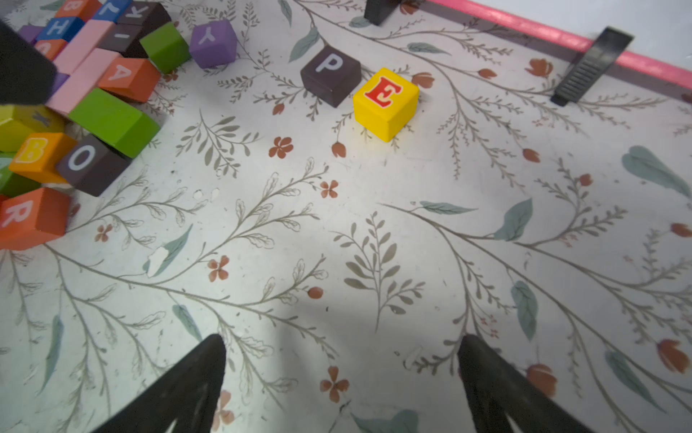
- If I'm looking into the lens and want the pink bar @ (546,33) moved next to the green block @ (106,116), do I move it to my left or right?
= right
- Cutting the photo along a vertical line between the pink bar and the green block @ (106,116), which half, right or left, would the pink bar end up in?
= right
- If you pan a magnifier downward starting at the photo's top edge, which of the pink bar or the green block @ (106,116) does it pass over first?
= the pink bar
